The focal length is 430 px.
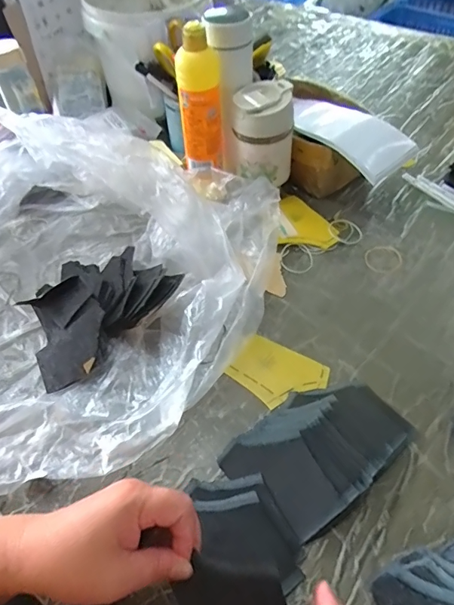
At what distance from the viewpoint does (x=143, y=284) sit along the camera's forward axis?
0.502 meters

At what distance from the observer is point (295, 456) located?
15.69 inches

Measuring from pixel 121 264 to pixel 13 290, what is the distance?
0.149 m

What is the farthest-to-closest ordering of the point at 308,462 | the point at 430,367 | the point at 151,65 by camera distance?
the point at 151,65
the point at 430,367
the point at 308,462

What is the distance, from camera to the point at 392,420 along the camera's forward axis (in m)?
0.429

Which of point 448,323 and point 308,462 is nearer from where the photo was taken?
point 308,462

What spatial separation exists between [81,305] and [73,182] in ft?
0.603

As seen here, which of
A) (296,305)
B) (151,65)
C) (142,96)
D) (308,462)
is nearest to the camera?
(308,462)

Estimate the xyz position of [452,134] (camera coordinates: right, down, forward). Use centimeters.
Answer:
(38.6, -28.8, 74.2)

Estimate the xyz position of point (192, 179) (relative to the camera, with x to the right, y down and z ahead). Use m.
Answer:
(-0.046, -0.165, 0.582)

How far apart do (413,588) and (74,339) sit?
386 mm

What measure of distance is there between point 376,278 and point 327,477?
0.888ft

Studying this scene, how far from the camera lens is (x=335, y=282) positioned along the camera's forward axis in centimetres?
54.8

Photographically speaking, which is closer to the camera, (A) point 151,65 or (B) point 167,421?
(B) point 167,421

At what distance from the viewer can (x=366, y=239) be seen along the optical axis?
59.8cm

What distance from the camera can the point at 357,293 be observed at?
0.535 m

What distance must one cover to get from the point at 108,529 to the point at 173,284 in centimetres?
26.9

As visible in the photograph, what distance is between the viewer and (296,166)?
639 mm

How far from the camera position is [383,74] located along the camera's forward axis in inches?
34.47

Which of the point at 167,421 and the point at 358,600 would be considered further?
the point at 167,421

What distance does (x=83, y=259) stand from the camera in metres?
0.596

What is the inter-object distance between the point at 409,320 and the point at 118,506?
380 mm

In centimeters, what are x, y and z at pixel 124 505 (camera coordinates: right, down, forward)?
(-6.9, 13.5, 28.9)
